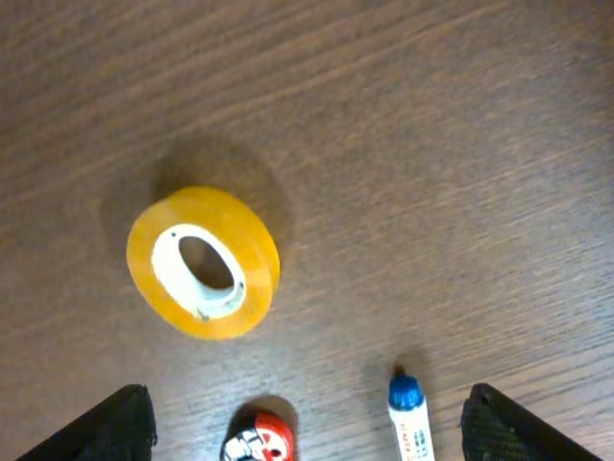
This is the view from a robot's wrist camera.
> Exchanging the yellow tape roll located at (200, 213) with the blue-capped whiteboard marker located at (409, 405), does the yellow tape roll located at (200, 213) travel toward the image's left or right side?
right
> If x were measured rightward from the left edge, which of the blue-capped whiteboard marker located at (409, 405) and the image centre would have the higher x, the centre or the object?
the object
